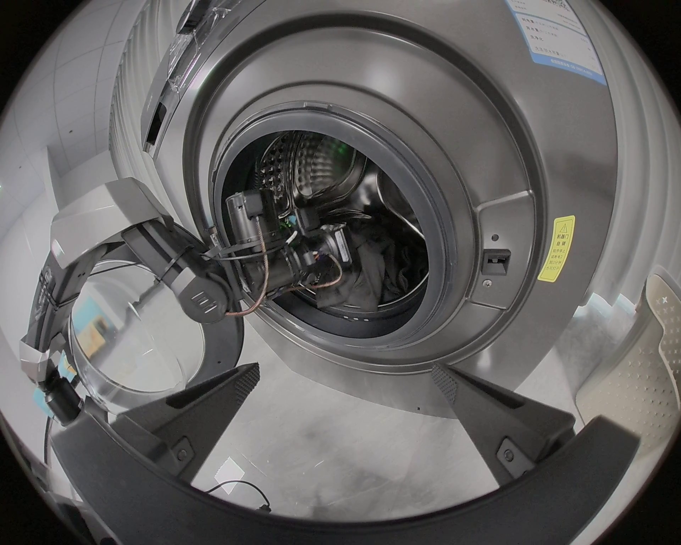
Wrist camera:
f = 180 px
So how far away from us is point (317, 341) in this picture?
34.2 cm

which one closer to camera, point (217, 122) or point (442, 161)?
Point (442, 161)

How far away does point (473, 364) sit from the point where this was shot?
18.9 cm

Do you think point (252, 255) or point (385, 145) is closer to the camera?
Point (385, 145)

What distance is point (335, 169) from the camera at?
41.2 cm

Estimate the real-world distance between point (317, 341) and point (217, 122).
36.6 cm

